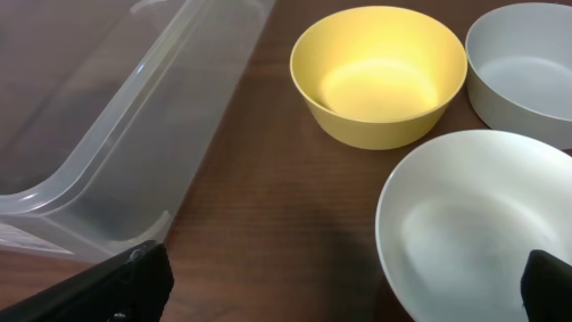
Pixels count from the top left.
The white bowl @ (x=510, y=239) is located 157 mm from the end effector's fingertips.
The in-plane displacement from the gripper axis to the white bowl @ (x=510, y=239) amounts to 98 mm right and 70 mm down.
